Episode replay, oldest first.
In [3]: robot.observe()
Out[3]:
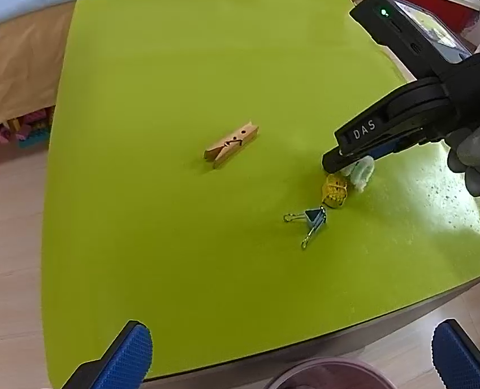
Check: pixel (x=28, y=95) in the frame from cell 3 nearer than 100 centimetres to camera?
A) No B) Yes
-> B)
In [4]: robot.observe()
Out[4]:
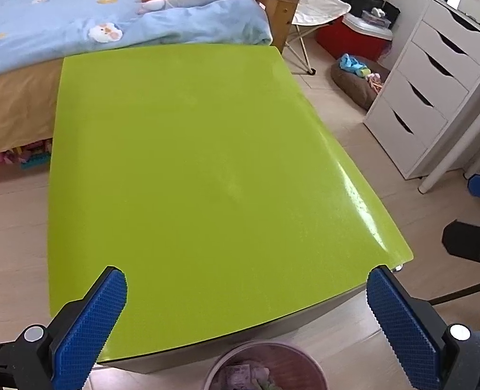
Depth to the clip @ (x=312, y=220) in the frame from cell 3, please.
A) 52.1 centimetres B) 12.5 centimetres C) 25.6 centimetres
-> C)
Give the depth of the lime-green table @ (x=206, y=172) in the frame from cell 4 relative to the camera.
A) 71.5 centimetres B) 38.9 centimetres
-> B)
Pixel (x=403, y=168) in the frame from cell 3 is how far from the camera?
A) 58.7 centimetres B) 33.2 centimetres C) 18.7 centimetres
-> B)
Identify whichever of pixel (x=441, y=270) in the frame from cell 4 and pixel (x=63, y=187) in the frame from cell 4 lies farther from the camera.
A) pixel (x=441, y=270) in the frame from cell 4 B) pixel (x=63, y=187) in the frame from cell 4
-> A)
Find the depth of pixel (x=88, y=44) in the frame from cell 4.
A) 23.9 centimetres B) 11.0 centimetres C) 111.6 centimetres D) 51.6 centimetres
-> D)
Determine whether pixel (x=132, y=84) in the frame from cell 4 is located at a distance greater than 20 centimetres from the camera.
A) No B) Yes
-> B)
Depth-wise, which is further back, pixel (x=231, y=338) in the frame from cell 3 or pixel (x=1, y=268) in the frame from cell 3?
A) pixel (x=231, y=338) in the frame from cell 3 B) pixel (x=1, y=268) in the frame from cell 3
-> B)
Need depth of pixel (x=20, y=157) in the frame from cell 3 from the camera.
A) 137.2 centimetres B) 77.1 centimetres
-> B)
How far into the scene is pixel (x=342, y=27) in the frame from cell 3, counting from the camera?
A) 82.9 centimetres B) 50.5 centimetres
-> B)
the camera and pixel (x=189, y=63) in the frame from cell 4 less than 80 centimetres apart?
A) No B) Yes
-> B)
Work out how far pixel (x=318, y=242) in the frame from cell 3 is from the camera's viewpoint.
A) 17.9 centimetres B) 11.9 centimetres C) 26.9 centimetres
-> C)
